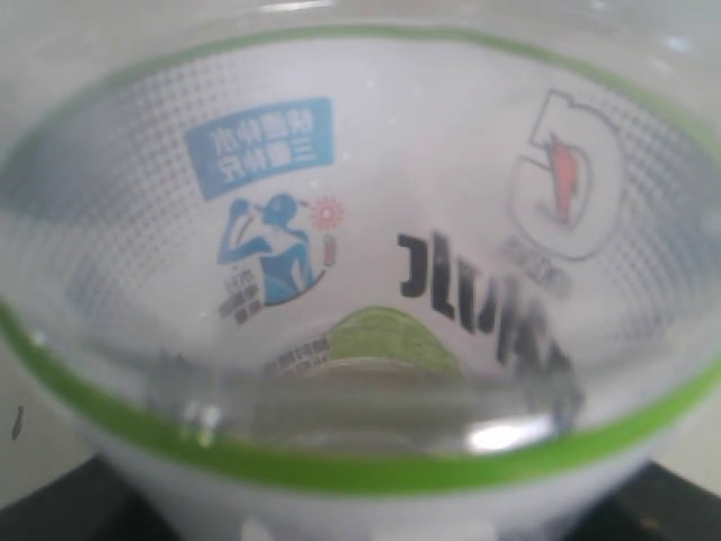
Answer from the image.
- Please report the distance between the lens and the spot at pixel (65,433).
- It's roughly 19.3 centimetres from the lens.
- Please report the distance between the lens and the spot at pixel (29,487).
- It's roughly 17.8 centimetres from the lens.
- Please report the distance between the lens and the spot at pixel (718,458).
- It's roughly 17.5 centimetres from the lens.
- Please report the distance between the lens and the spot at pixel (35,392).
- It's roughly 20.7 centimetres from the lens.
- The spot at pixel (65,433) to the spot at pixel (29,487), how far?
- About 2.0 centimetres apart.
